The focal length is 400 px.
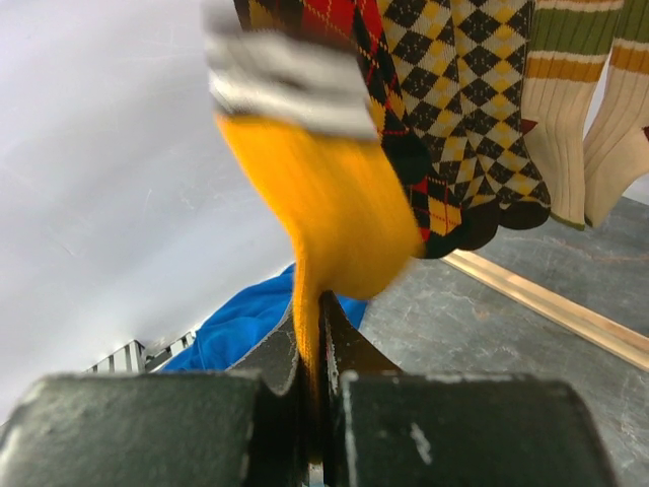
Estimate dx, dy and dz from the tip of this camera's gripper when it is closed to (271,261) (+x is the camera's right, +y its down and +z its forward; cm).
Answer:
(-9.1, 1.0, 57.0)

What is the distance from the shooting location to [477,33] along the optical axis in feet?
1.100

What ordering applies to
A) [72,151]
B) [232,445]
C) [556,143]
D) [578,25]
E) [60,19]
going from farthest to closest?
[72,151], [60,19], [556,143], [578,25], [232,445]

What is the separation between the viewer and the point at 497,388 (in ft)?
0.109

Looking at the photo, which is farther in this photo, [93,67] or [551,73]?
[93,67]

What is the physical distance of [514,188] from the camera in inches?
17.01

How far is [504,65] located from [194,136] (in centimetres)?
40.4

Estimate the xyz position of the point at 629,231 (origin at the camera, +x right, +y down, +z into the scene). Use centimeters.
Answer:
(38.8, -1.6, 49.6)

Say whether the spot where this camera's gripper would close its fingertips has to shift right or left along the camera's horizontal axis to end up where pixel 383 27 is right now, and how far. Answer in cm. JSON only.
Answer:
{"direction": "right", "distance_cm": 4.6}

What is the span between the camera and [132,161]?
21.28 inches

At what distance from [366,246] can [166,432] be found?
0.350ft

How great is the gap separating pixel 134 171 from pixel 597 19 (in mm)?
541

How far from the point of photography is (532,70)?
0.351 m

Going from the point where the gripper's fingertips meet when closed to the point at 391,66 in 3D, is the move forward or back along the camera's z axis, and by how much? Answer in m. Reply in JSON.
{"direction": "forward", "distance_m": 0.153}

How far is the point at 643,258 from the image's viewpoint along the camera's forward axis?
0.466 metres

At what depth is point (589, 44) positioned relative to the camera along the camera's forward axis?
0.325 meters

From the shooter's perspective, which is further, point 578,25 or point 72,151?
point 72,151

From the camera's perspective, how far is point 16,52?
43.3 centimetres

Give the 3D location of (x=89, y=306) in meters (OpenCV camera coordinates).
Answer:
(-0.364, 0.097, 0.613)

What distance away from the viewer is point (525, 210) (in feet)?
1.447

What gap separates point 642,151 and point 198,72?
0.505m

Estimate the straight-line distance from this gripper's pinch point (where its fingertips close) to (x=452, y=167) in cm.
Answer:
28.2

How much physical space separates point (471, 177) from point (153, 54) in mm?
410

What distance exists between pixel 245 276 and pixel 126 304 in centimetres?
19.9

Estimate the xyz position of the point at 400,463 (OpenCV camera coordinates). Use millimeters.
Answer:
(6, 16, 30)

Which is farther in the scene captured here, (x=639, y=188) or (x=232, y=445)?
(x=639, y=188)

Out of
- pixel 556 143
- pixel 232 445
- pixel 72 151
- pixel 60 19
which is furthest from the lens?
pixel 72 151
